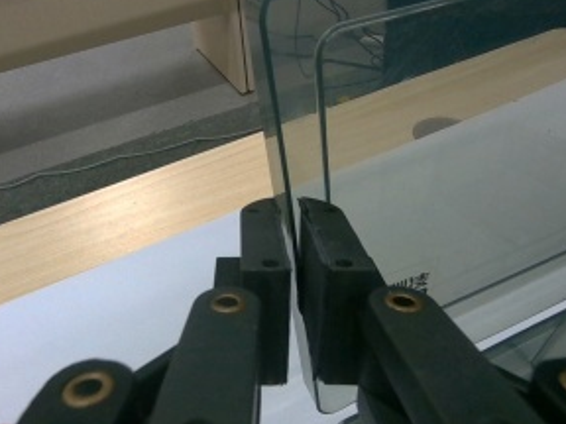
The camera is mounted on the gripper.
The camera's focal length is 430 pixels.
(1) Is the surface at (185, 122) at less than 70 centimeters from the camera?
Solution: no
(2) Is the surface at (144, 381) at less than 4 centimeters from the camera?
Solution: no
(3) Is the surface at (179, 10) at less than 70 centimeters from the camera?
Solution: no
(4) Is the surface at (380, 391) at less than 11 centimeters from the camera?
Solution: yes
